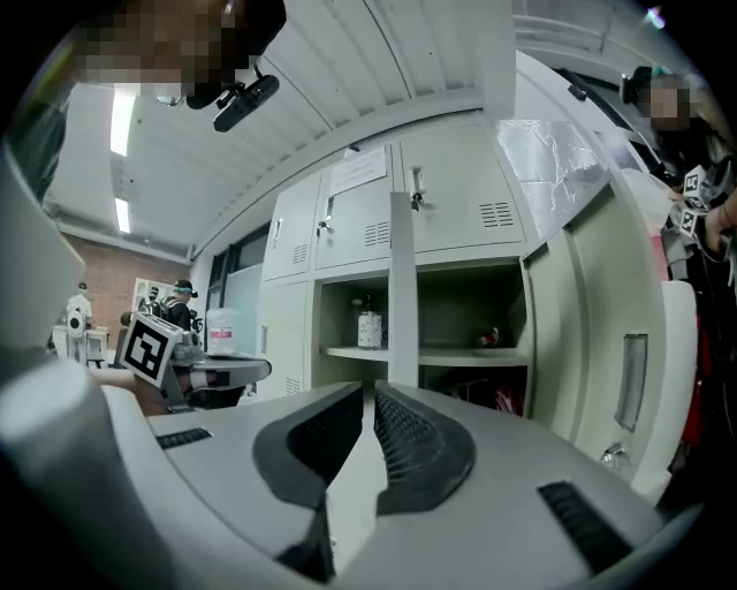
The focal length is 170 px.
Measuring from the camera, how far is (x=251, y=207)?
1785mm

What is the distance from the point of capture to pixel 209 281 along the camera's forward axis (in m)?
2.738

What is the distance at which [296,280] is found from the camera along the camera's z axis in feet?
1.811

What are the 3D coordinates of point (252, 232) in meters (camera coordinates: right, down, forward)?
(-1.808, -0.997, 2.309)

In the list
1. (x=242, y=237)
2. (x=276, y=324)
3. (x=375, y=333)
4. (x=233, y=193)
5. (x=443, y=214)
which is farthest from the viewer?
(x=242, y=237)

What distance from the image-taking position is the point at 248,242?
2503 millimetres

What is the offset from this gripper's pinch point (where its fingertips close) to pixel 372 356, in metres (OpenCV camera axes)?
(0.013, 0.106, 0.343)

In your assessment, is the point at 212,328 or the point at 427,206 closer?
the point at 427,206

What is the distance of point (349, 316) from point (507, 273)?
0.535 meters

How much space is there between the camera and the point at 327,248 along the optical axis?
0.509 metres

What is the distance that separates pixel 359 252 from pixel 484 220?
12.18 inches

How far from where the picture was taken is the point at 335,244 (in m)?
0.496

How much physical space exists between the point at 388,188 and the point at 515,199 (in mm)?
324

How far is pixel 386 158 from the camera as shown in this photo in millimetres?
466

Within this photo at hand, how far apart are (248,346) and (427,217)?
2.467 meters

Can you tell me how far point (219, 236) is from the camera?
227.3cm

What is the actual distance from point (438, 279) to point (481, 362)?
9.66 inches

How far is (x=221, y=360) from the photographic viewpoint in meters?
0.187

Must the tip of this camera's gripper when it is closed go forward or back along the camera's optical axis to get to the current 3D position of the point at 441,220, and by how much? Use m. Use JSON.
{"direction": "forward", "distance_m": 0.262}

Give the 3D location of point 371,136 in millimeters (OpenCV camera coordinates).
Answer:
(10, -1296, 1120)

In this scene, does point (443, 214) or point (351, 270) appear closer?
point (443, 214)

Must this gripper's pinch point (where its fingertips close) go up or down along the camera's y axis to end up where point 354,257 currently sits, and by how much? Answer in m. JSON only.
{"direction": "up", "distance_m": 0.158}

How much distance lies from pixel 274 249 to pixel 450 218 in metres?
0.643

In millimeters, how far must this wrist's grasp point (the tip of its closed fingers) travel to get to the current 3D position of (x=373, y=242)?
384

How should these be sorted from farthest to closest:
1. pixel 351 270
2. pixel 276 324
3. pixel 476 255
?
pixel 276 324 > pixel 351 270 > pixel 476 255

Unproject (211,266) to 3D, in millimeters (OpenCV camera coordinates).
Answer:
(-3199, -607, 2780)

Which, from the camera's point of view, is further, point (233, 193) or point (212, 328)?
point (233, 193)
